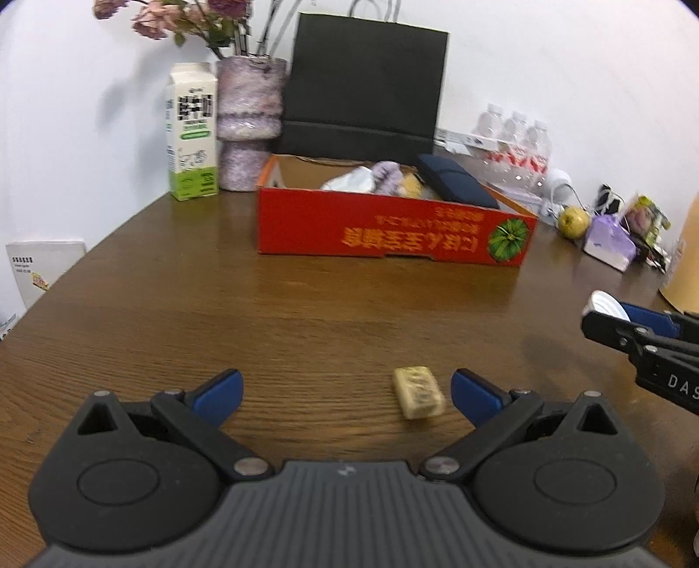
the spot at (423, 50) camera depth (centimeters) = 41
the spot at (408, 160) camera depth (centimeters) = 52
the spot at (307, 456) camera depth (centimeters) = 15
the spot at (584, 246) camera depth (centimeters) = 51
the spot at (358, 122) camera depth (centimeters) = 48
